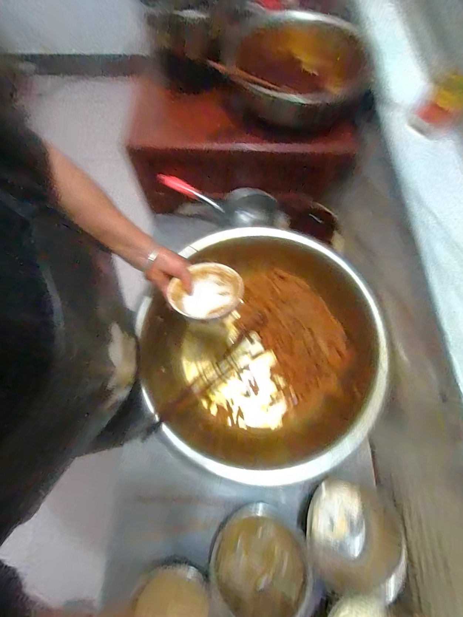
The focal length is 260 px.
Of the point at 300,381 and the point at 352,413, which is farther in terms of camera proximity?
the point at 300,381

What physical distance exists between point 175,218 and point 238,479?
2.633 feet

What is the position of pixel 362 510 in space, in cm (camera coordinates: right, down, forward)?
(28.6, 43.9, 57.1)

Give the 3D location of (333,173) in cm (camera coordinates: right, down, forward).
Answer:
(28.5, -37.9, 73.3)

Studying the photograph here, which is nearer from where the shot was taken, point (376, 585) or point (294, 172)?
point (376, 585)

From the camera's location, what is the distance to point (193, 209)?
898 mm

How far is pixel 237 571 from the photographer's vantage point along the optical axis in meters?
0.539

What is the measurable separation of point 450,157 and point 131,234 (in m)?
0.681

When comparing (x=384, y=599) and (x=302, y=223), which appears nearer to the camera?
(x=384, y=599)

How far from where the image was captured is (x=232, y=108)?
0.675 m

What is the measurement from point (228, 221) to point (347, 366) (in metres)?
0.597

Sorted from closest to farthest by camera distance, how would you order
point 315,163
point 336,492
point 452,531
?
point 452,531 → point 336,492 → point 315,163

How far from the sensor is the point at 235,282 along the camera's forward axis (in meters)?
0.483

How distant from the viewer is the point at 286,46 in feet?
2.324

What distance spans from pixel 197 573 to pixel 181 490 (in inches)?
5.93

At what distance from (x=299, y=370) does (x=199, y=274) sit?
14.72 inches

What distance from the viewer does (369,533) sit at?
1.796 ft

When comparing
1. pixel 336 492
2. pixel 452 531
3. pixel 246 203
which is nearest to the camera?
pixel 452 531

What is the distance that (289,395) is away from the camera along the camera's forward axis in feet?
2.197

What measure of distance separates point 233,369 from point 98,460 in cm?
38.3

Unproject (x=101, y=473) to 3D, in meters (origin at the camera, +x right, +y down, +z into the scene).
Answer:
(-0.302, 0.383, 0.608)

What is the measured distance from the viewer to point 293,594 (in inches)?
20.01

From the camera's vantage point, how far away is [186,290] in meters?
0.491
